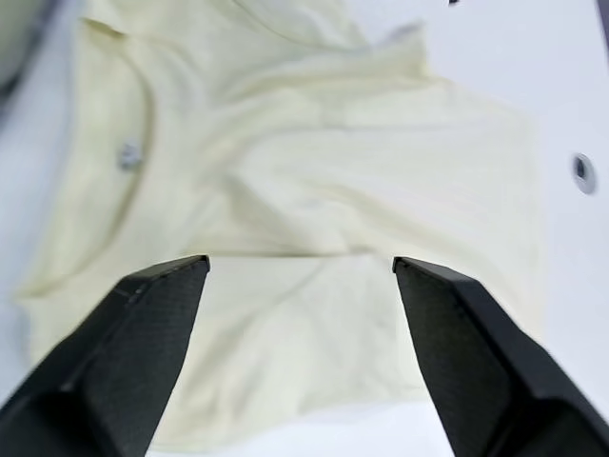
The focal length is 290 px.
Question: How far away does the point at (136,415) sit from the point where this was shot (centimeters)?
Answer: 6.4 centimetres

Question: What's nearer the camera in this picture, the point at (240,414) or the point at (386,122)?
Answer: the point at (240,414)

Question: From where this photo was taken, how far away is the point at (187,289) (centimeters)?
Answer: 8.8 centimetres

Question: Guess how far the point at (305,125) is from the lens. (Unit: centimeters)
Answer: 24.1 centimetres

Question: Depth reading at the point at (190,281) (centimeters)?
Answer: 9.0 centimetres

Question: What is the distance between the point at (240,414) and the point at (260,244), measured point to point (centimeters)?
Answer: 11.2 centimetres

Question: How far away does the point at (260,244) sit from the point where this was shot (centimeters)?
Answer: 21.1 centimetres

